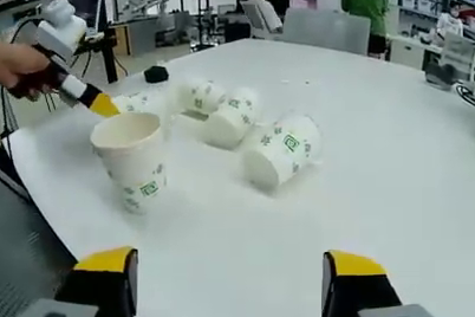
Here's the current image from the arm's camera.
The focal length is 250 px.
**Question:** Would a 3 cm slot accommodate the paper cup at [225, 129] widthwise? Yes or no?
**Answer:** no

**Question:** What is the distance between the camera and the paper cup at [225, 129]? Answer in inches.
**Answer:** Its depth is about 13.3 in.

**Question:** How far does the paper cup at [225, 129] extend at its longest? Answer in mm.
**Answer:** About 100 mm.

